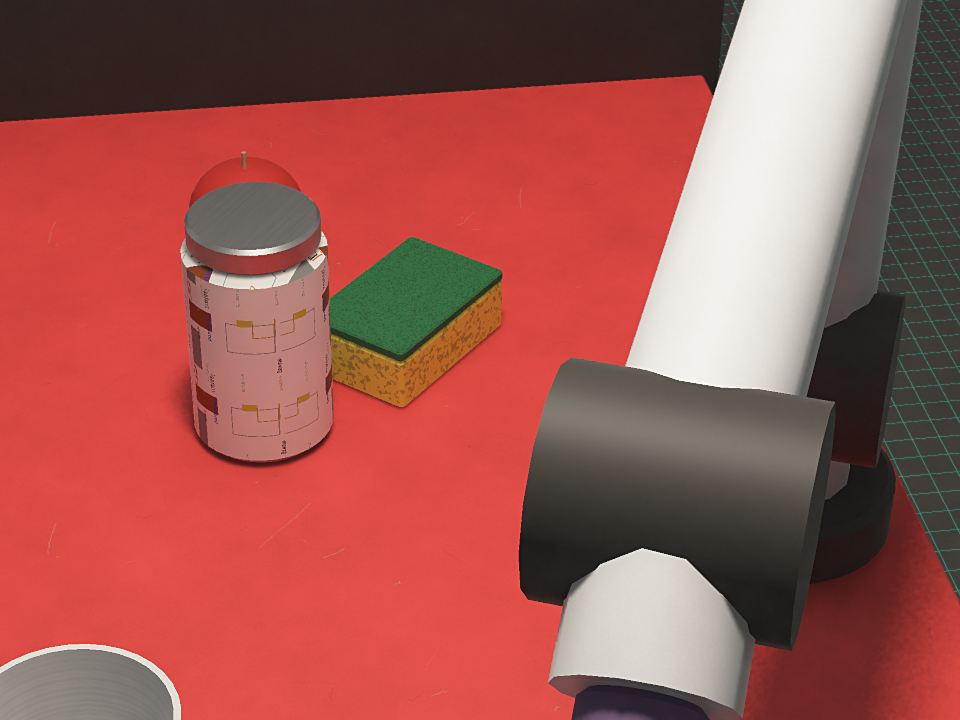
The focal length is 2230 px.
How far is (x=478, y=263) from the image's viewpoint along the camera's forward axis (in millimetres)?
1274

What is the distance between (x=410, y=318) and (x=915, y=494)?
4.457 feet

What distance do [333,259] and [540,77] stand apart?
9.96 inches

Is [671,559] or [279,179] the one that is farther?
[279,179]

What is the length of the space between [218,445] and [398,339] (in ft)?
0.38

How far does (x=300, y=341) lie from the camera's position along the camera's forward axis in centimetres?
114.3

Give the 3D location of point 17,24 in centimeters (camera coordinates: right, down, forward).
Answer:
(-29.7, -21.6, 143.7)

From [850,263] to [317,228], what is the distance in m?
0.27

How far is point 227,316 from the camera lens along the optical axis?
3.693 ft

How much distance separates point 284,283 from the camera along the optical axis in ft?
3.67

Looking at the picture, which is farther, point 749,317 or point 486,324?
point 486,324

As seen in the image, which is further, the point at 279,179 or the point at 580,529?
the point at 279,179

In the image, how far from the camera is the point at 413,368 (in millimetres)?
1218

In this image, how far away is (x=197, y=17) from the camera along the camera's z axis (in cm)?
145.4

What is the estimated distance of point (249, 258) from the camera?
3.631ft

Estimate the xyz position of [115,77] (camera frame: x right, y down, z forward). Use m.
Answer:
(-0.240, -0.186, 1.470)

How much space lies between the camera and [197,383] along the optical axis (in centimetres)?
116.9
